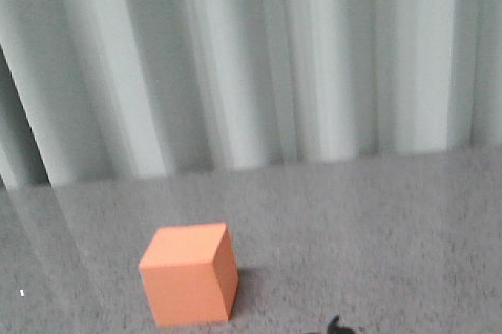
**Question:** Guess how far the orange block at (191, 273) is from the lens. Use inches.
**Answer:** 16.1 in

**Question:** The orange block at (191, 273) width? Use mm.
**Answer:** 85 mm

